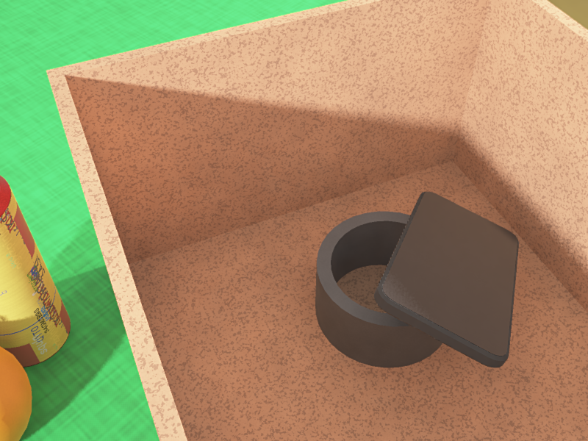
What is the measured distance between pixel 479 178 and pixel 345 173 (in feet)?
0.362

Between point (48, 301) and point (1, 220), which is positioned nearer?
point (1, 220)

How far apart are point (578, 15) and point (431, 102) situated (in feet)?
5.581

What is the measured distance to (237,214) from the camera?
49.4 cm

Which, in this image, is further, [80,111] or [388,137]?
[388,137]

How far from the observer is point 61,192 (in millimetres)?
538

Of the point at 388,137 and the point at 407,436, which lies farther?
the point at 388,137

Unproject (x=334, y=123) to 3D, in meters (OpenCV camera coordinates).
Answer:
(0.029, -0.070, 0.469)

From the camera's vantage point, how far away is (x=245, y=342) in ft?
1.434

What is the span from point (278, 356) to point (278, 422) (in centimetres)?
4.6

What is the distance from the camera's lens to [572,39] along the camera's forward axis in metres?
0.388

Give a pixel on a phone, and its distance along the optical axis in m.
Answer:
(453, 279), 0.376 m

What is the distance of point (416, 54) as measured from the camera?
0.455 m

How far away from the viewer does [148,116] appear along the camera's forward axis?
0.400 meters

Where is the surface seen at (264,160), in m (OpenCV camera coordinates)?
(-0.021, -0.043, 0.466)

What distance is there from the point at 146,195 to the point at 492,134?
0.258m

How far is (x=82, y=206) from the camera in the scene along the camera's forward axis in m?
0.527

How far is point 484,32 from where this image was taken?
46.4 centimetres
